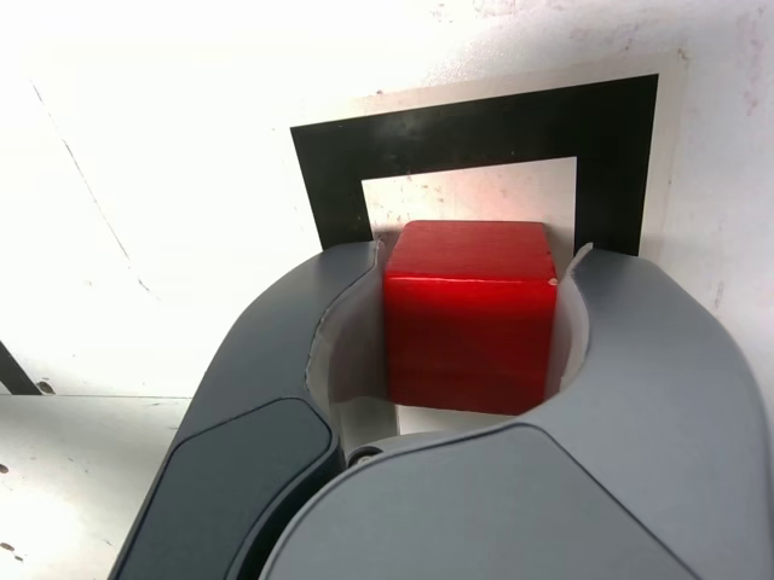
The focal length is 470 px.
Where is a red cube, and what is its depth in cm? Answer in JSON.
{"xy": [468, 284], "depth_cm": 10.8}
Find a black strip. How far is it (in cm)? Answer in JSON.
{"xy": [598, 123], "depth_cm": 12.2}
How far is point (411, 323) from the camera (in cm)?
11.6
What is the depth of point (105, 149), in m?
0.152
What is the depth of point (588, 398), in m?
0.067
